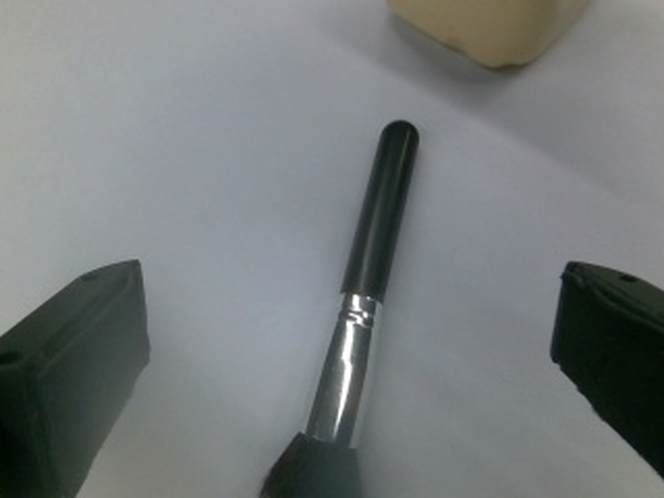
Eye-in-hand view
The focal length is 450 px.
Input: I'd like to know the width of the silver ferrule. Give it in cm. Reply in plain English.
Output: The silver ferrule is approximately 1.5cm in width.
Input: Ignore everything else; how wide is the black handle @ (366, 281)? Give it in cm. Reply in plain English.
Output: Side to side, the width of the black handle @ (366, 281) is about 1.4cm.
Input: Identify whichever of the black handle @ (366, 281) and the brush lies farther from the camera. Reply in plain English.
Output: Comparing the brush and the black handle @ (366, 281), the more distant object is the black handle.
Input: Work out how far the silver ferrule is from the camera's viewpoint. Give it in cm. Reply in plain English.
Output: The camera is separated from the silver ferrule by 14.8cm.
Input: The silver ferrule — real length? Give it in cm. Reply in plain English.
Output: The actual length of the silver ferrule is close to 5.0cm.
